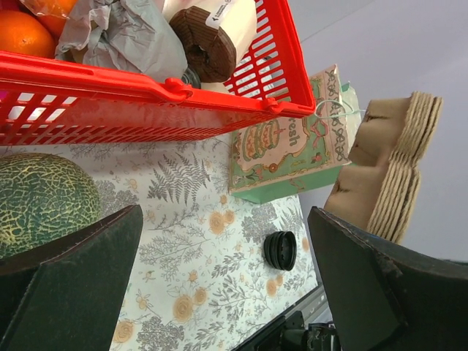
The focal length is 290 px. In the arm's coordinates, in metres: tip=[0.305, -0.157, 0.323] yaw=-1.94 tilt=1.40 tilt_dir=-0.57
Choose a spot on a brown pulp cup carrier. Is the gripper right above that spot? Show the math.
Brown pulp cup carrier: at (374, 191)
Where the gripper would land: (31, 264)
Offset right in the picture ≈ 0.157 m
Offset up in the picture ≈ 0.050 m
Picture right, in the arm's axes = (cos(yaw), sin(yaw)) = (cos(-1.94), sin(-1.94)) = (-0.361, -0.933)
Picture up, in the arm's axes = (-sin(yaw), cos(yaw)) = (0.933, -0.361)
Move = offset right × picture right + offset up × picture up = 0.157 × (-0.361, -0.933) + 0.050 × (0.933, -0.361) = (-0.010, -0.165) m
Goal = tip + move = (0.305, -0.157) + (-0.010, -0.165) = (0.295, -0.322) m
Distance to move = √((-0.010)² + (-0.165)²) = 0.165 m
Lined up (within 0.02 m)? 0.165 ≥ 0.02, so no
